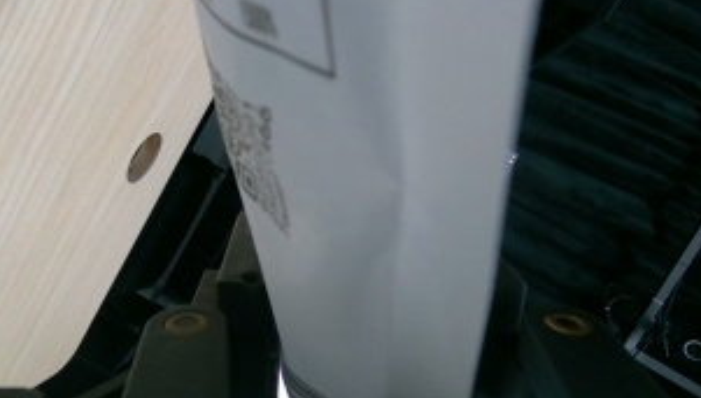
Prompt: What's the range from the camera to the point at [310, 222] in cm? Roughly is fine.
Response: roughly 6 centimeters

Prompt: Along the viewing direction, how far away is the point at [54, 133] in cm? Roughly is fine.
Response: roughly 28 centimeters

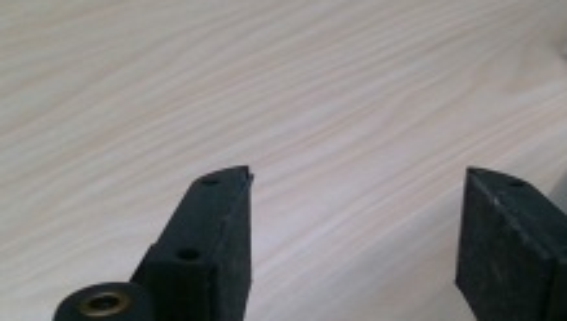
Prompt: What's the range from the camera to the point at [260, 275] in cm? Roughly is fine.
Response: roughly 23 centimeters

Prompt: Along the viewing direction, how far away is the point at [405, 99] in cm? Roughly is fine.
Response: roughly 31 centimeters

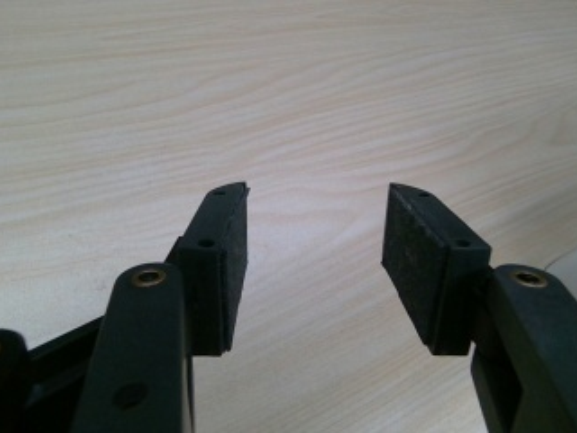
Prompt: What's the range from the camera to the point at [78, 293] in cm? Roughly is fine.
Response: roughly 17 centimeters

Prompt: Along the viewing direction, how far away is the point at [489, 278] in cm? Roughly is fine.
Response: roughly 8 centimeters

